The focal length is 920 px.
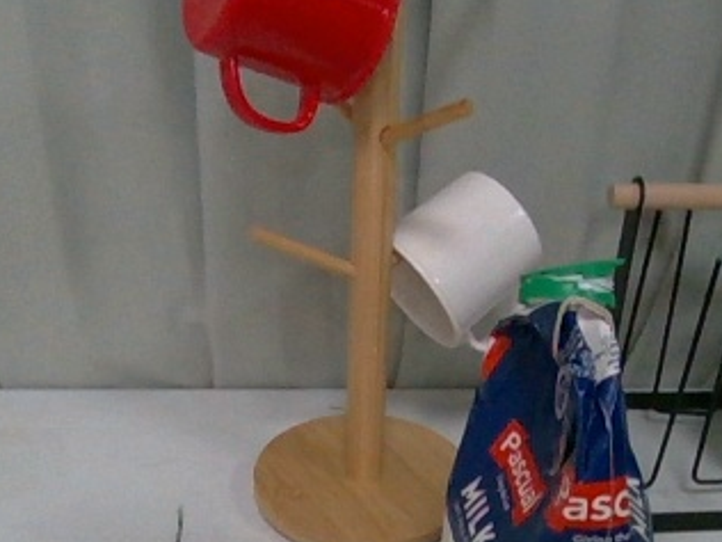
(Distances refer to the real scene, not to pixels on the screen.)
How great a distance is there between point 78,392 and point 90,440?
6.0 centimetres

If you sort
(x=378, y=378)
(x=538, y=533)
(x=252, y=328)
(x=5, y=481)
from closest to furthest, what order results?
1. (x=538, y=533)
2. (x=378, y=378)
3. (x=5, y=481)
4. (x=252, y=328)

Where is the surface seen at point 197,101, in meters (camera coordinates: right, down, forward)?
(-0.088, -0.089, 0.504)

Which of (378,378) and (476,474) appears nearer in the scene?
(476,474)

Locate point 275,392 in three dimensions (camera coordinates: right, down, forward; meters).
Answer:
(-0.059, 0.083, 0.620)

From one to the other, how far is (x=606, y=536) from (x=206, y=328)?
1.224ft

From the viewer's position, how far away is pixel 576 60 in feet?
1.683

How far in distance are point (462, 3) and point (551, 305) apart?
0.254 meters

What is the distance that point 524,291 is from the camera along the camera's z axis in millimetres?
298

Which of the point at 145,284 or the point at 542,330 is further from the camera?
the point at 145,284

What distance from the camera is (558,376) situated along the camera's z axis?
10.75 inches

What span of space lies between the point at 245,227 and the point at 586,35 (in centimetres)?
21.4

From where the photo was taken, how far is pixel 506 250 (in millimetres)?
475

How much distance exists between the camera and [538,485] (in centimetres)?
29.8

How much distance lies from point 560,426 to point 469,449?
69 mm

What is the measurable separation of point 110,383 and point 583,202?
0.329 m

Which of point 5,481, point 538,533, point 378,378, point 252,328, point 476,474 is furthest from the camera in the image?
point 252,328

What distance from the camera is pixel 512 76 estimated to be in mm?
513

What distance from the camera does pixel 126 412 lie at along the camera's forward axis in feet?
1.950

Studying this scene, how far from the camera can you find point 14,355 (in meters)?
0.596

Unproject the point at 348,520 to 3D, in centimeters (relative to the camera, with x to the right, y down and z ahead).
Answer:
(-0.7, 13.4, 48.1)

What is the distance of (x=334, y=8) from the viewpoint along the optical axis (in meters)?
0.376

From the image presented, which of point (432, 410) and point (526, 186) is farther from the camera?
point (432, 410)
